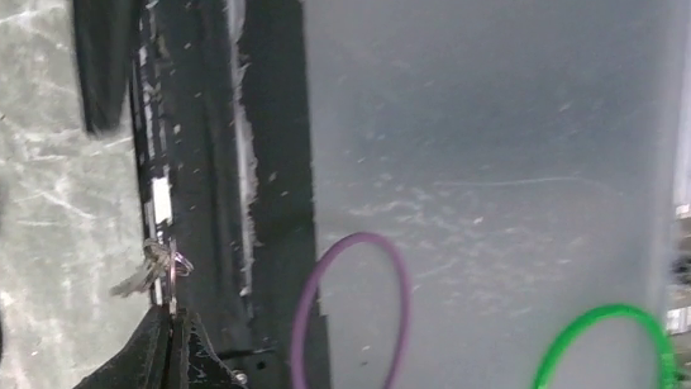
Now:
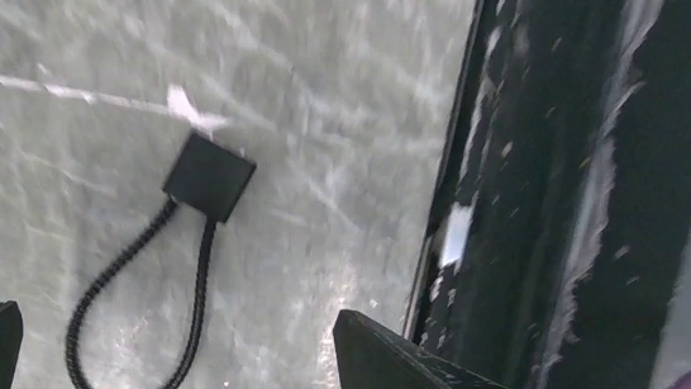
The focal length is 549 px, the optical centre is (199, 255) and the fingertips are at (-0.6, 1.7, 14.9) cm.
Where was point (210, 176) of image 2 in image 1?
out of view
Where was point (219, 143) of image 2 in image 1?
out of view
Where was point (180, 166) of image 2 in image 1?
out of view
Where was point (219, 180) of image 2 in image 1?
out of view
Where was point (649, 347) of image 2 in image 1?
[309, 232]
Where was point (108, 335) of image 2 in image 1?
out of view
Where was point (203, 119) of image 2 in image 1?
out of view
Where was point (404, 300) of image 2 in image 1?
[140, 254]
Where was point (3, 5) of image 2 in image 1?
out of view
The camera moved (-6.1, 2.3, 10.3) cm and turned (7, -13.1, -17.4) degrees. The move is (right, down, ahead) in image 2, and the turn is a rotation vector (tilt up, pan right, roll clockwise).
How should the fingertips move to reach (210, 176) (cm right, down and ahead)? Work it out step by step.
Match in image 1: out of view, so can't triangulate
Depth by eye ≈ 24.1 cm
Right of the camera = (x − centre x) × depth ÷ focal length = (210 − 199) × 24.1 ÷ 549 = 0.5 cm
Down from the camera = (y − centre y) × depth ÷ focal length = (176 − 255) × 24.1 ÷ 549 = -3.5 cm
From the fingertips = (right, down, depth) − fingertips = (0.5, -3.5, 24.1) − (-0.6, 1.7, 14.9) = (1.1, -5.2, 9.2) cm
Would closing now pinch that exact spot? no
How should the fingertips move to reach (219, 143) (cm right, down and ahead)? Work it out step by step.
Match in image 1: out of view, so can't triangulate
Depth by eye ≈ 25.8 cm
Right of the camera = (x − centre x) × depth ÷ focal length = (219 − 199) × 25.8 ÷ 549 = 0.9 cm
Down from the camera = (y − centre y) × depth ÷ focal length = (143 − 255) × 25.8 ÷ 549 = -5.3 cm
From the fingertips = (right, down, depth) − fingertips = (0.9, -5.3, 25.8) − (-0.6, 1.7, 14.9) = (1.5, -7.0, 10.9) cm
Would closing now pinch that exact spot? no
